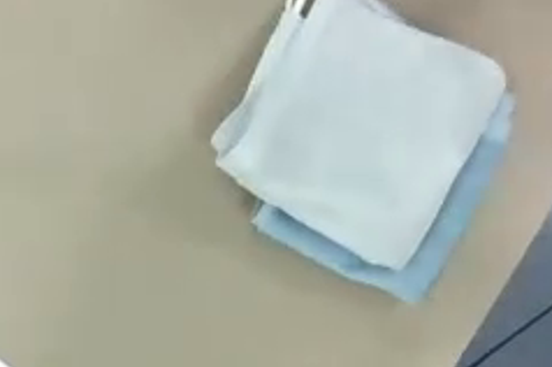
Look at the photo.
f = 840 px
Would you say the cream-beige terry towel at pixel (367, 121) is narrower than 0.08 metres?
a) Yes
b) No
b
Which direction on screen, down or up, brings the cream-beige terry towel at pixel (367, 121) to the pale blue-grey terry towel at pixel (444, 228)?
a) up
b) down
b
